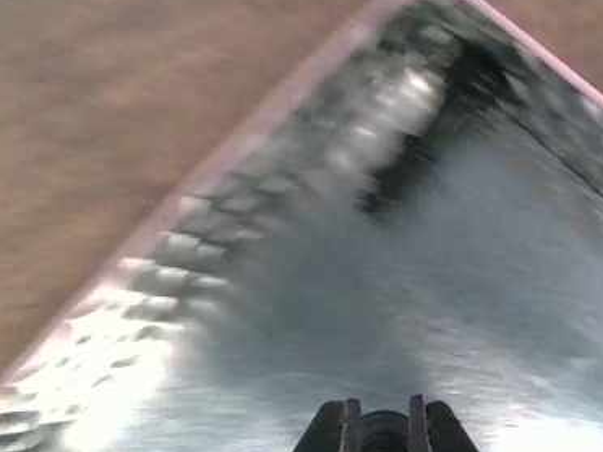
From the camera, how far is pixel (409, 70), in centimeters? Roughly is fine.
about 17 cm
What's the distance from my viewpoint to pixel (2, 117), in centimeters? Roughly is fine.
about 20 cm
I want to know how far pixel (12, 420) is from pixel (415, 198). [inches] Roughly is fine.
about 4 in
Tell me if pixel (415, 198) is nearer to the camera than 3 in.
no
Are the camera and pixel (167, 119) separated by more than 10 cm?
yes
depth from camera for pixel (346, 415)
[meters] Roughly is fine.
about 0.09 m
